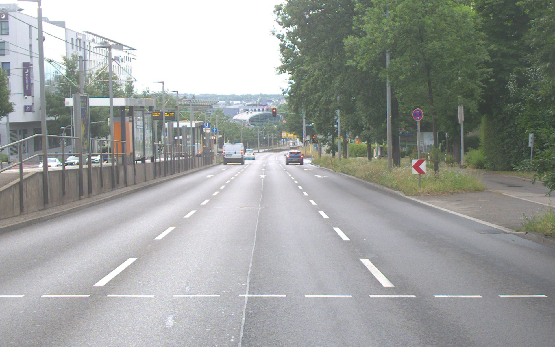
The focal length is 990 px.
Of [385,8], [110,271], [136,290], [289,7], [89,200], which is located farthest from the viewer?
[289,7]

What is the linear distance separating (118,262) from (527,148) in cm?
3799

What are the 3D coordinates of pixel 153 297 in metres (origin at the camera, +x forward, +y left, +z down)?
(10.71, 1.32, 1.37)

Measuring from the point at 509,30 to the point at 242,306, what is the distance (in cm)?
4136

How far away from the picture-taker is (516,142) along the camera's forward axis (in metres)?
50.0

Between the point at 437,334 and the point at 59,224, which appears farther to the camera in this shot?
the point at 59,224

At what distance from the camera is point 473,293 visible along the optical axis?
11050mm

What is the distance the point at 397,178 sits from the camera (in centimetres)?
3975

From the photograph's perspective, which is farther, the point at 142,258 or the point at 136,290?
the point at 142,258

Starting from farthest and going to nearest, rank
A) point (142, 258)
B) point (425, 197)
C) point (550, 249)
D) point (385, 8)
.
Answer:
point (385, 8), point (425, 197), point (550, 249), point (142, 258)

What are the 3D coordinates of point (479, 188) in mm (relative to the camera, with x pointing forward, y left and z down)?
(35350, -7270, 669)

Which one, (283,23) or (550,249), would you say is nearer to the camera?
(550,249)

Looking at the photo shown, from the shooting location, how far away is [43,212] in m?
23.4

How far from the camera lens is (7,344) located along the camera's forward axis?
26.4 feet

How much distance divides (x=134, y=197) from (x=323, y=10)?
16120 mm

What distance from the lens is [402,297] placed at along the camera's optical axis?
35.6ft

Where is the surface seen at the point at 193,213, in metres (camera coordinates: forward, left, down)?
(25.07, 2.08, 1.09)

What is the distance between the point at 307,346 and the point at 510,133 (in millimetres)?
44061

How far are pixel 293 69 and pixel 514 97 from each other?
32294 millimetres

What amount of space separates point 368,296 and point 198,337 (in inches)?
123

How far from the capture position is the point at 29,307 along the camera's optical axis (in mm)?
9869

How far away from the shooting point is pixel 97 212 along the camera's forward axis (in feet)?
82.1

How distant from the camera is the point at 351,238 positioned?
17.9 metres
